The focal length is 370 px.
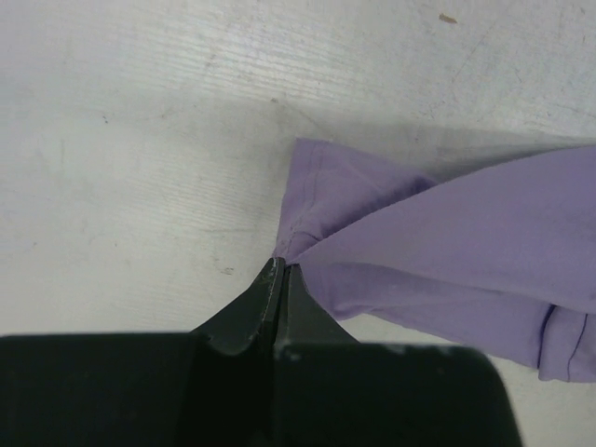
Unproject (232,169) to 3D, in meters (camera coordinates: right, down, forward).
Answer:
(-0.045, -0.041, 0.258)

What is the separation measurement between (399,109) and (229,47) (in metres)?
0.121

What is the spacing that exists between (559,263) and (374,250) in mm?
141

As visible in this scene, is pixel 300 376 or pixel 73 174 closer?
pixel 300 376

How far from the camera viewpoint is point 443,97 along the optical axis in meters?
0.251

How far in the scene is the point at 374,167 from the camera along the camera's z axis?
0.831ft

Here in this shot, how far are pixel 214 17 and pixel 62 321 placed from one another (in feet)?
0.835

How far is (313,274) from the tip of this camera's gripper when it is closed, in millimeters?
120

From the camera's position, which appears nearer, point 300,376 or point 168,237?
point 300,376

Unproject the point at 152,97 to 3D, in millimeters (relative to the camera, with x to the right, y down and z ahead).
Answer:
(-94, -86, 239)

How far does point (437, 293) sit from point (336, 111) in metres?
0.159

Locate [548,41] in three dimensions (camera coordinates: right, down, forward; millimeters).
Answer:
(170, -125, 243)

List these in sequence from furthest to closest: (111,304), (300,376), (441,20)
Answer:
(111,304)
(441,20)
(300,376)

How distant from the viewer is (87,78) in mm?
233

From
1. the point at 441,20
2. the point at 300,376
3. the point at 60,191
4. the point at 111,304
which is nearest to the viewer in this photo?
the point at 300,376

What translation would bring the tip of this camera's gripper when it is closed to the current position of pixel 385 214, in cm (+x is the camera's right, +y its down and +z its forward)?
(6.6, -2.6, 10.2)

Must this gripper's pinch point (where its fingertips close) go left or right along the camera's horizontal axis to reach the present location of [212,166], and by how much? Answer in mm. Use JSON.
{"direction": "left", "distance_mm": 53}

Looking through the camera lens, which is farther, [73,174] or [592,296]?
[592,296]

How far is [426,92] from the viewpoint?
24.9 centimetres

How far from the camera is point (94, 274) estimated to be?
0.277 meters

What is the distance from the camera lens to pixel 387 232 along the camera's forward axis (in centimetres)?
25.5

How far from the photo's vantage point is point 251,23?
0.751ft

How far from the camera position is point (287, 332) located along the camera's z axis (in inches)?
3.06

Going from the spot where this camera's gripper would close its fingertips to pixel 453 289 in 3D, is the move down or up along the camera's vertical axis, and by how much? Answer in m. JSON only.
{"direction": "down", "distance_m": 0.031}

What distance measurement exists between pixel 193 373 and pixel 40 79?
27.1cm

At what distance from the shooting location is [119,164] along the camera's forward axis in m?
0.252

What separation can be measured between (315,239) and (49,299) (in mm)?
211
